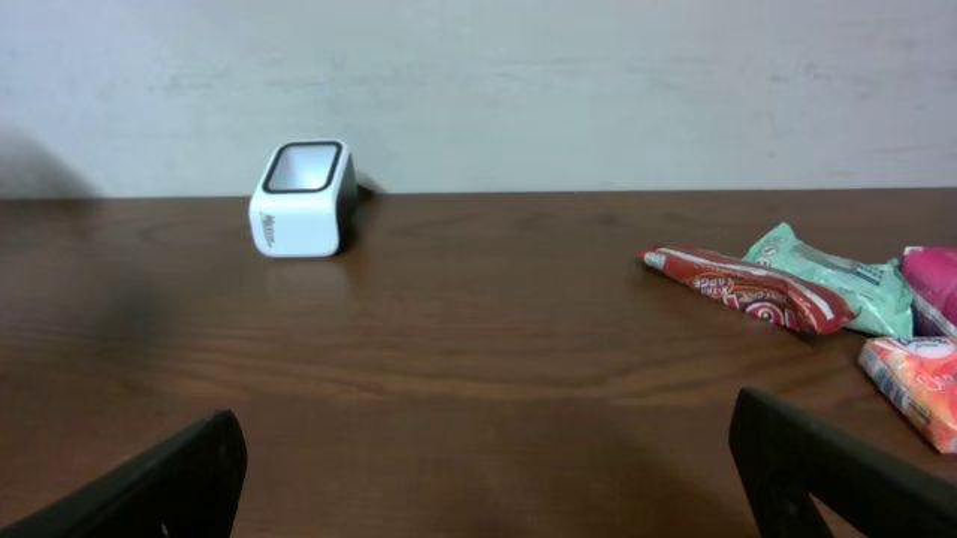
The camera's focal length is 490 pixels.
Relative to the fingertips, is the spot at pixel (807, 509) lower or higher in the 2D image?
lower

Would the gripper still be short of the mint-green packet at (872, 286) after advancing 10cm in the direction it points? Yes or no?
yes

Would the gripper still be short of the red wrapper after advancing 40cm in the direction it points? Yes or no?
no

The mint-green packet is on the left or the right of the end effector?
right

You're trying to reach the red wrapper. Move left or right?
right

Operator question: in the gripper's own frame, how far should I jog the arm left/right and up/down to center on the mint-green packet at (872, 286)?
right by 28.6cm, down by 8.6cm

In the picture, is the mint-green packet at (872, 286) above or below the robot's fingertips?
above

